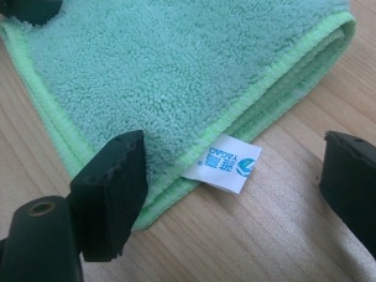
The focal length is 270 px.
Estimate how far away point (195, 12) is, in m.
0.103
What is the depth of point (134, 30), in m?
0.109
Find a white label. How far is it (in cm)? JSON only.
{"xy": [225, 162], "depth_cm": 8.9}
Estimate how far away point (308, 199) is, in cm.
10.2
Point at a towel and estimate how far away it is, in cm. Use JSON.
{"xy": [166, 66], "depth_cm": 9.9}
